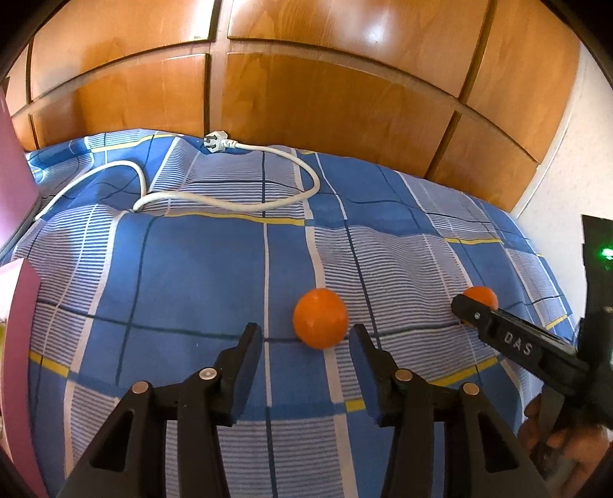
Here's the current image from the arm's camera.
The spot at pixel (191, 388) sits seven centimetres from the camera.
Looking through the camera, the spot at pixel (330, 217) is about twenty-two centimetres away.
The spot at pixel (247, 135) lies at roughly twenty-nine centimetres from the camera.
The spot at pixel (290, 429) appears at a camera distance of eleven centimetres.
The depth at the spot at pixel (413, 236) is twenty-three centimetres.
The actual distance between the spot at pixel (247, 135) and the spot at pixel (330, 217) is close to nineteen centimetres.
The distance from the camera to the spot at pixel (328, 118) is twenty-nine centimetres.
Relative to the camera, the spot at pixel (180, 145) sits at a depth of twenty-four centimetres.
